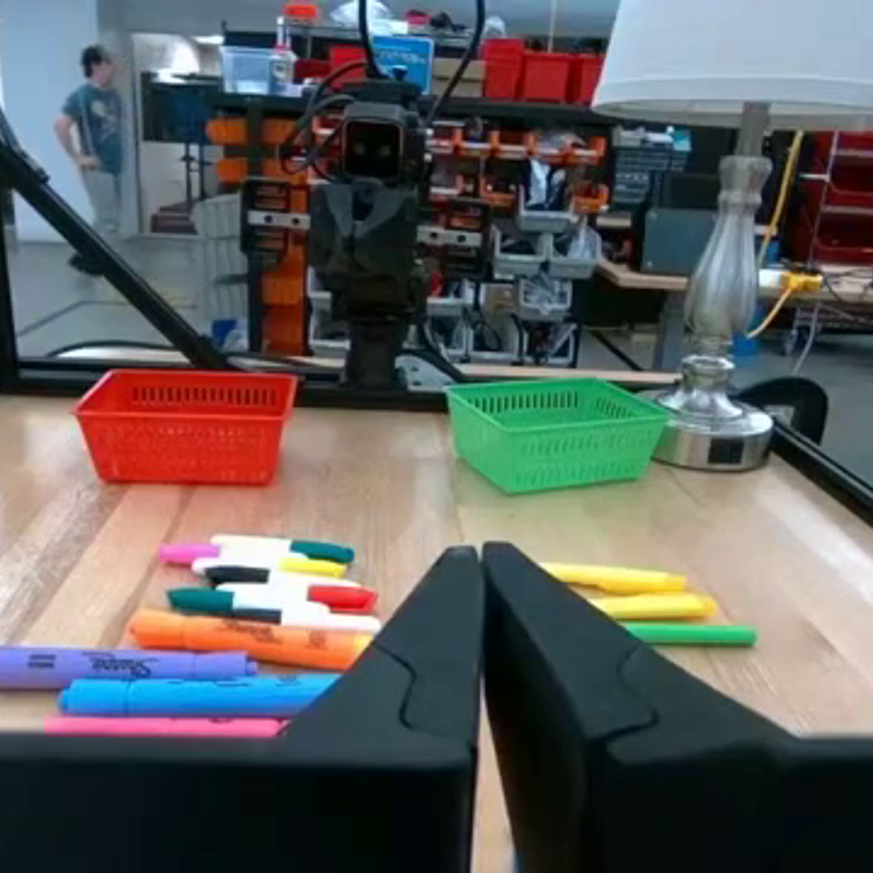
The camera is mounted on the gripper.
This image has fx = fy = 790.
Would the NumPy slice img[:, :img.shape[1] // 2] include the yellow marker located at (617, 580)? no
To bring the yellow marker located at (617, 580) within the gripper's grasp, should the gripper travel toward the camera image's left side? no
